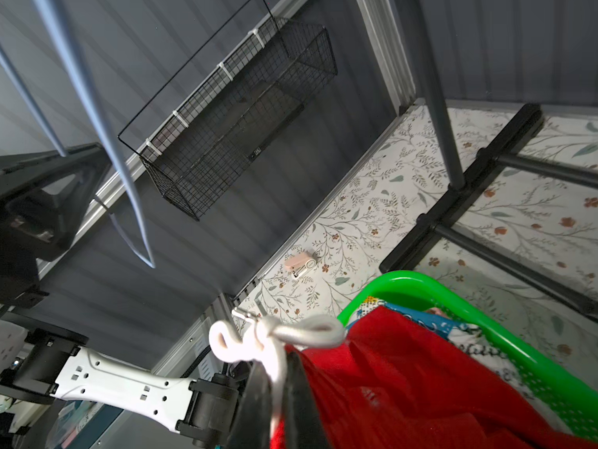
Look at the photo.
Query: To get the green basket at (x=573, y=394) over to the white drawstring at (x=317, y=332), would it have to go right or left in the image?
Result: left
Query: With respect to the green basket at (x=573, y=394), where is the white drawstring at (x=317, y=332) in depth from the camera: closer or farther?
Result: closer
